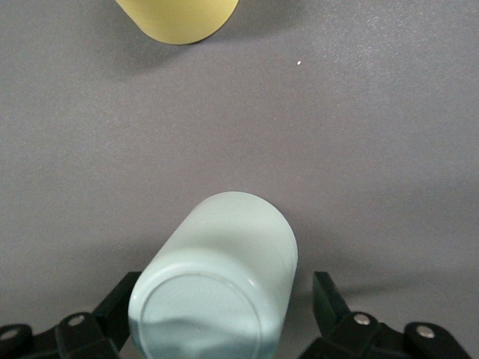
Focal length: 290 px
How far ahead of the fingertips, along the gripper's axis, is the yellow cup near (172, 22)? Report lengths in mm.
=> 5
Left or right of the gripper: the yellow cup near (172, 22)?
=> left
